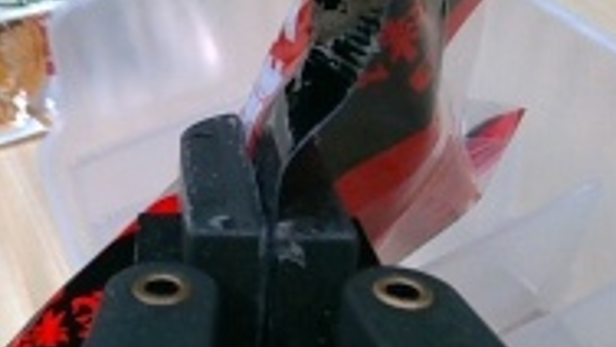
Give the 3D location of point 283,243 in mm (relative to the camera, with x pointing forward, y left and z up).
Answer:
(80, 3, -8)

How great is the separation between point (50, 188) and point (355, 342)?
6.74 inches

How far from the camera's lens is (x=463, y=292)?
0.647ft

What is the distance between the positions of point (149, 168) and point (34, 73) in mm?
125

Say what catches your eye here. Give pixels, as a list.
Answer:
- red-and-black packet (368, 37)

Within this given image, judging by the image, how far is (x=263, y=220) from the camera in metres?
0.08

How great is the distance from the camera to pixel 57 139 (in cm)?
23.3

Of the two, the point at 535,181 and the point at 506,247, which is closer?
the point at 506,247

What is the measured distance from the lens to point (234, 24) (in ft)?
0.83

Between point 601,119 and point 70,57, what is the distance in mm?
156

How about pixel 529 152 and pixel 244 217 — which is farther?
pixel 529 152

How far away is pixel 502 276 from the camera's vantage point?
0.674 feet

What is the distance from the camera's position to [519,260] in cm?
20.5

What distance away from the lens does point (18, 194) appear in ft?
0.93

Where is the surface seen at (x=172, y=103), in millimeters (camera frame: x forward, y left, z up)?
(257, 50, 26)

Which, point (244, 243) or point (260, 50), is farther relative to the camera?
point (260, 50)

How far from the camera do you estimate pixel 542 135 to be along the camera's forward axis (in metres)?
0.22

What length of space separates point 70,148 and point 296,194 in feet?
0.55
